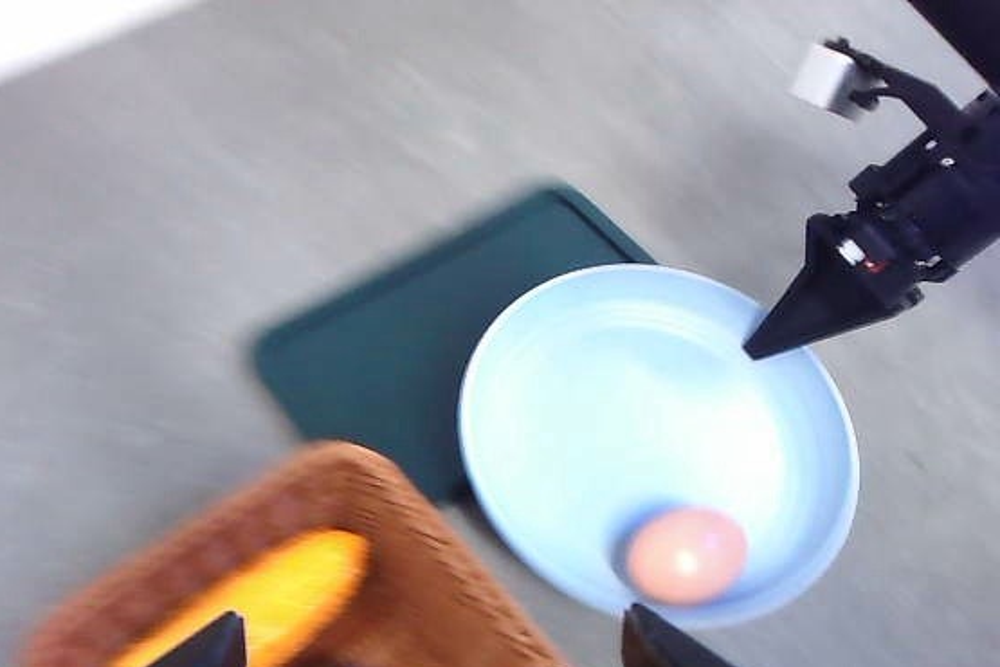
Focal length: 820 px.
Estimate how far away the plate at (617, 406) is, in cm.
44.5
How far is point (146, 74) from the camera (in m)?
0.682
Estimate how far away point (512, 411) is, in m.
0.483
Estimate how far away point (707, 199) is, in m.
0.624
